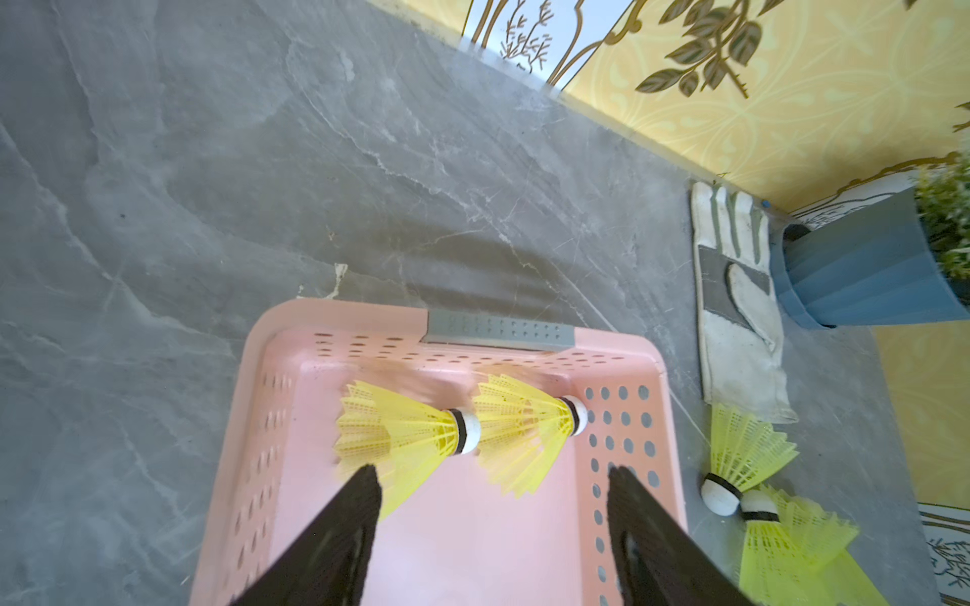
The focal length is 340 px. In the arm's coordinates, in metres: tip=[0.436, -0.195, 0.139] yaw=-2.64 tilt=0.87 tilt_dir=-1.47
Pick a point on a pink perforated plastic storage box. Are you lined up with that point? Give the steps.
Pink perforated plastic storage box: pixel (470, 546)
Going straight down, the gripper lands at: (408, 450)
Offset right in the picture ≈ 0.048 m
Offset up in the picture ≈ -0.056 m
Picture right, in the arm's axes = (cos(yaw), sin(yaw)) = (cos(-2.64), sin(-2.64)) = (-0.877, -0.481)
Picture up, in the arm's axes = (-sin(yaw), cos(yaw)) = (0.481, -0.877)
Move = offset right * picture right + offset up * picture up = 0.048 * (-0.877, -0.481) + (-0.056) * (0.481, -0.877) = (-0.069, 0.026) m
New position = tip + move = (0.436, -0.195) + (-0.069, 0.026) = (0.367, -0.169) m
Length of the move = sqrt((-0.069)^2 + 0.026^2) = 0.074 m
Lined up (within 0.02 m)? 0.074 >= 0.02, so no
